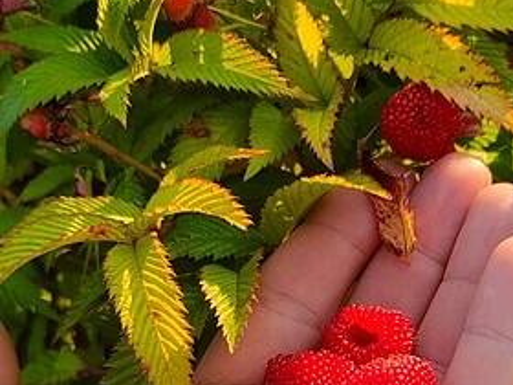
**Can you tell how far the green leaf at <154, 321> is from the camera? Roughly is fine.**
0.36 metres

